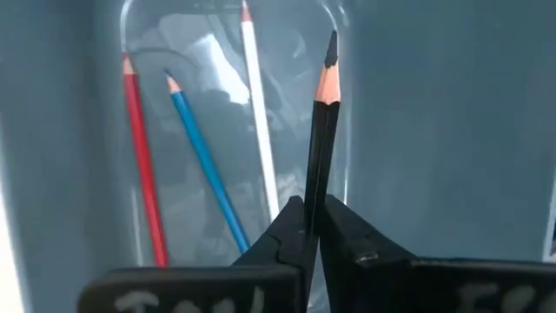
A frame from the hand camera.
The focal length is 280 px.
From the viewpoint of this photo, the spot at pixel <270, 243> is 2.7in away.
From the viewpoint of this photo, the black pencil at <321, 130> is 3.2in away.
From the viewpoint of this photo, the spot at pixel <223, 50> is 6.8in away.
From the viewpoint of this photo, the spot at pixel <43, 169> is 4.4in away.
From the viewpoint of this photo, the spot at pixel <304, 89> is 7.3in away.
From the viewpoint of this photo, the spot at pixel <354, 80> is 7.3in away.
